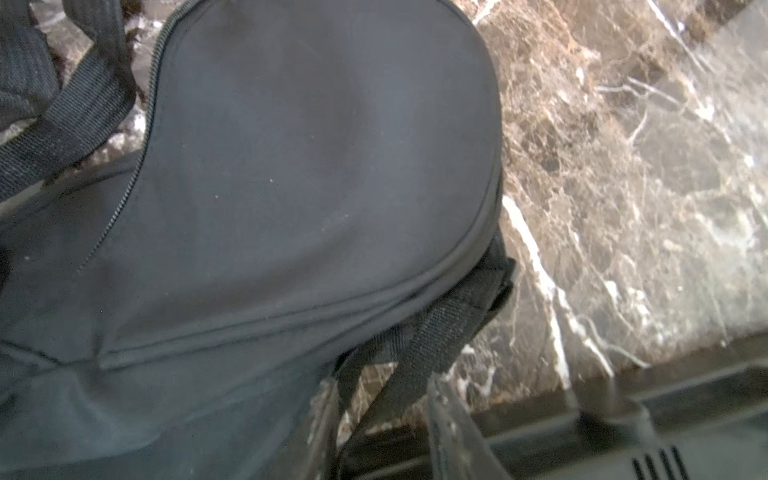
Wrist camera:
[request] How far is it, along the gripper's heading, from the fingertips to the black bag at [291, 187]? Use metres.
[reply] About 0.051 m along the axis.
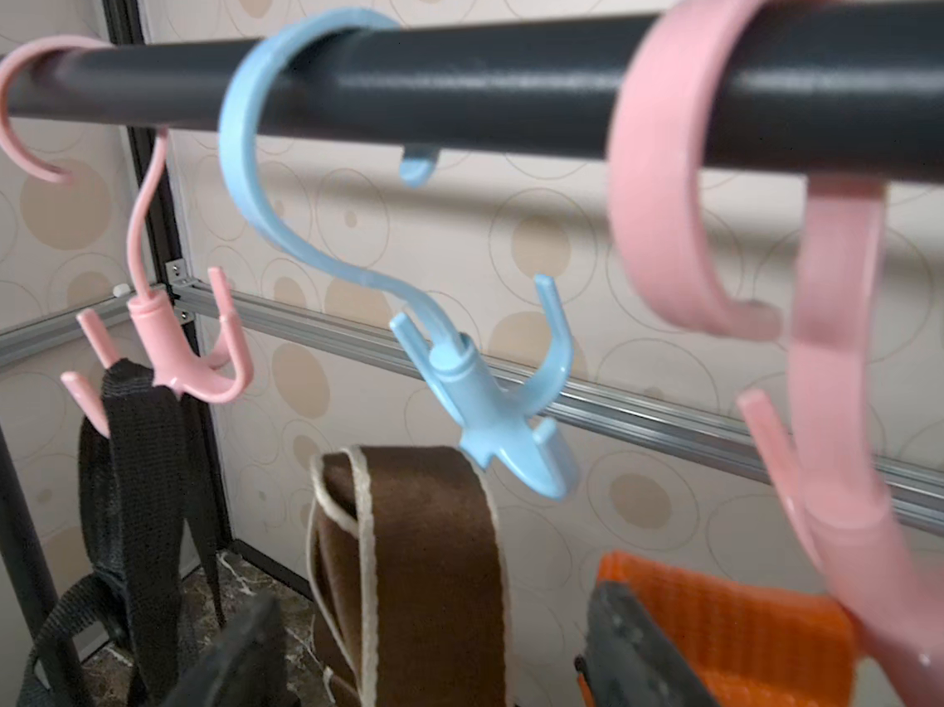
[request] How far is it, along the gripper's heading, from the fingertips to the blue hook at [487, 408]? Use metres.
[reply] About 0.054 m along the axis.
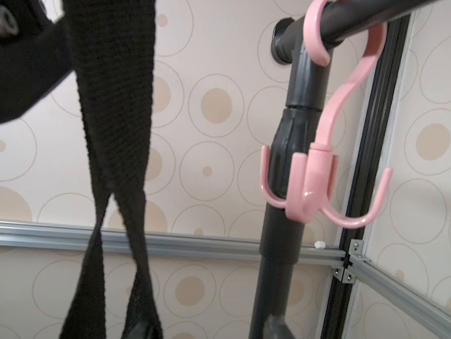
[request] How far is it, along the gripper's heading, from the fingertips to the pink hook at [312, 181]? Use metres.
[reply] About 0.073 m along the axis.
